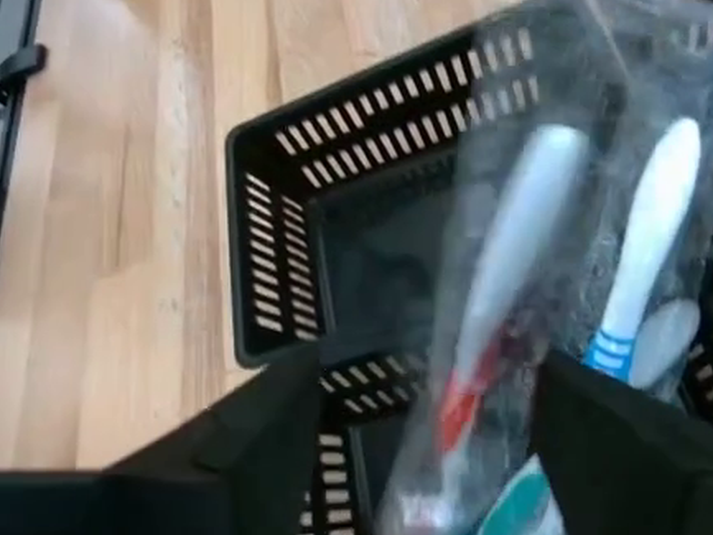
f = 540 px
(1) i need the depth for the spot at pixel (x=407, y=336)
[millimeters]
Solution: ~170 millimeters
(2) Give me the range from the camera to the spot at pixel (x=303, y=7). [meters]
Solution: ~0.327 meters
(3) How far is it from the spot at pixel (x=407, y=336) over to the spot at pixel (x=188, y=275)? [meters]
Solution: ~0.158 meters
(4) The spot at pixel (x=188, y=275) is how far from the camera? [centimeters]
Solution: ~28.6 centimeters
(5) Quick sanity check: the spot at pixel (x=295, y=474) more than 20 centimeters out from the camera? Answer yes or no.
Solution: no
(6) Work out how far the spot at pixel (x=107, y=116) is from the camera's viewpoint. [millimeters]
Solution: ~369 millimeters
